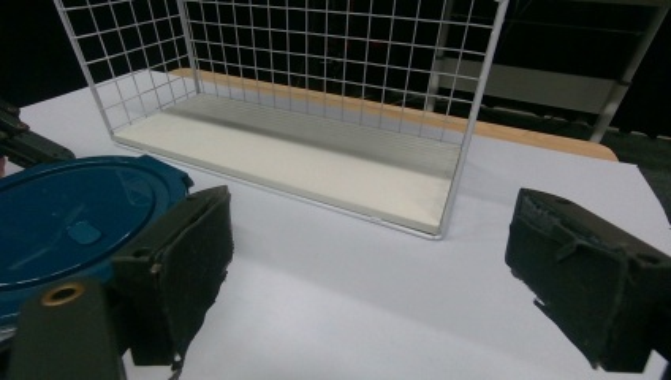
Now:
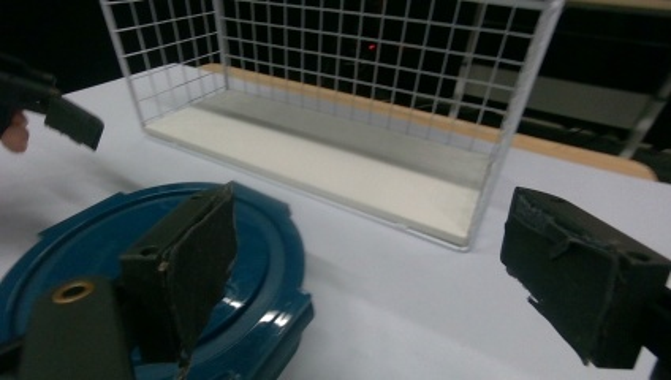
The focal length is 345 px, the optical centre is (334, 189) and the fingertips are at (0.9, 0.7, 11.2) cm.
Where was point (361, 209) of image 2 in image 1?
[335, 205]
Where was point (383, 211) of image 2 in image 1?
[357, 205]
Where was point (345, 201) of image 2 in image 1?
[319, 198]
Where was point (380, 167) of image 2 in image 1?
[353, 162]
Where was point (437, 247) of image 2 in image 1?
[411, 237]
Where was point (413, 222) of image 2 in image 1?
[387, 214]
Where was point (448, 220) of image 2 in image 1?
[421, 211]
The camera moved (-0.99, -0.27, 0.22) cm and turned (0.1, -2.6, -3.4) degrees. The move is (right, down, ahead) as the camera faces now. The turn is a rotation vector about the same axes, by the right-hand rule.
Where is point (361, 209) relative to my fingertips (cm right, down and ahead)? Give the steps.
In image 1: (335, 205)
Lens distortion: small
Corrected for the turn = (335, 205) rotated by (-0.1, 2.6, 3.4) degrees = (350, 206)
Disparity in x = 350 - 361 = -11 px
Pixels from centre = 350 - 334 = 16 px
Depth = (focal length · move right - pixels from centre · move ahead) / disparity = (345 · (-0.99) - 16 · 0.22) / (-11) = (-341.55 - 3.52) / (-11) = -345.07 / (-11) = 31.4 cm
Right of the camera = (x - centre x) · depth / focal length = (361 - 334) · 31.4 / 345 = 2.5 cm
Down from the camera = (y - centre y) · depth / focal length = (209 - 189) · 31.4 / 345 = 1.8 cm
From the fingertips = (right, down, depth) - fingertips = (2.5, 1.8, 31.4) - (0.9, 0.7, 11.2) = (1.6, 1.1, 20.2) cm
Is that point where the fingertips would close? no
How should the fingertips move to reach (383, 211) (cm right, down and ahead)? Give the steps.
In image 1: (357, 205)
Lens distortion: small
Corrected for the turn = (357, 205) rotated by (-0.1, 2.6, 3.4) degrees = (372, 207)
Disparity in x = 372 - 383 = -11 px
Pixels from centre = 372 - 334 = 38 px
Depth = (focal length · move right - pixels from centre · move ahead) / disparity = (345 · (-0.99) - 38 · 0.22) / (-11) = (-341.55 - 8.36) / (-11) = -349.91 / (-11) = 31.8 cm
Right of the camera = (x - centre x) · depth / focal length = (383 - 334) · 31.8 / 345 = 4.5 cm
Down from the camera = (y - centre y) · depth / focal length = (211 - 189) · 31.8 / 345 = 2.0 cm
From the fingertips = (right, down, depth) - fingertips = (4.5, 2.0, 31.8) - (0.9, 0.7, 11.2) = (3.6, 1.3, 20.6) cm
Is that point where the fingertips would close? no
